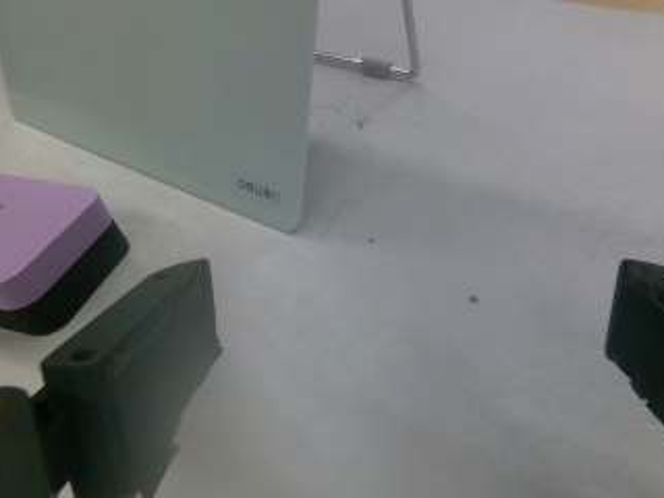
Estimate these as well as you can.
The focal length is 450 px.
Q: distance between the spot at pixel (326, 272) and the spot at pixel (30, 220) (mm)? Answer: Approx. 103 mm
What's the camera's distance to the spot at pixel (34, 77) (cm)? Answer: Approx. 25.0 cm
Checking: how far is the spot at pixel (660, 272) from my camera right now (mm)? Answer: Approx. 80 mm
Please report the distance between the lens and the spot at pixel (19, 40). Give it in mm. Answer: Approx. 246 mm
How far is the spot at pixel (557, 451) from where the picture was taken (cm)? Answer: Approx. 11.3 cm
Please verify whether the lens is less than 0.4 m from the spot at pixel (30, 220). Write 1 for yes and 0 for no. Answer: 1
